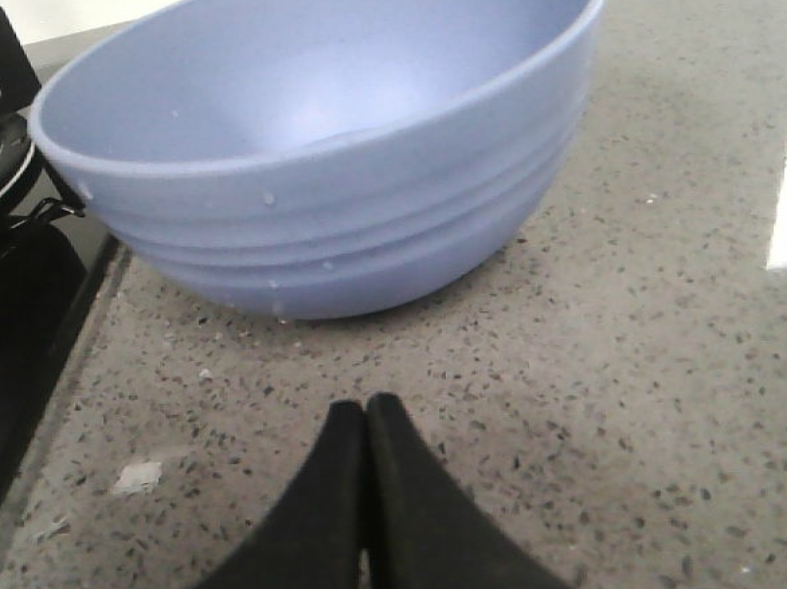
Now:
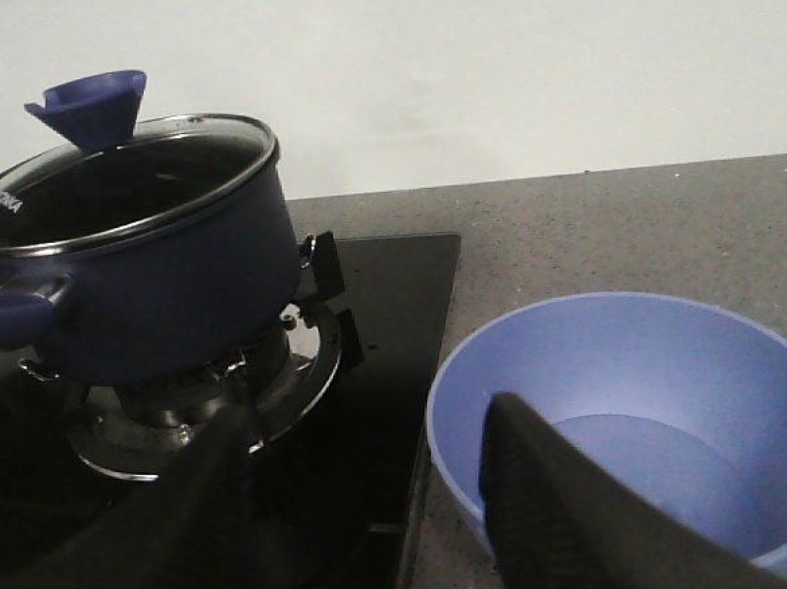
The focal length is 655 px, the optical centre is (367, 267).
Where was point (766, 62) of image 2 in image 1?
out of view
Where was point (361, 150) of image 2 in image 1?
out of view
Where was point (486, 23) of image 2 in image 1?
out of view
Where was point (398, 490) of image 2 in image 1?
[84, 270]
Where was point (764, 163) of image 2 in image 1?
out of view
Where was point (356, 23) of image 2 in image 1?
out of view
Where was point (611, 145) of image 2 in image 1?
out of view
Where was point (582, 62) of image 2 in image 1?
out of view
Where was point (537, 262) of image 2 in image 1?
hidden
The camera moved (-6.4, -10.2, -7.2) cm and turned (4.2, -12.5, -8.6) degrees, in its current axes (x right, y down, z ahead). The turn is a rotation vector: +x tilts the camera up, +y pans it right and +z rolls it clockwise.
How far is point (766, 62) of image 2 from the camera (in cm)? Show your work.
Same point in image 1: out of view, so can't triangulate
Depth ≈ 52.3 cm
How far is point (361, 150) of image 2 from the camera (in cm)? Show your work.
Same point in image 1: out of view, so can't triangulate
Depth ≈ 61.8 cm
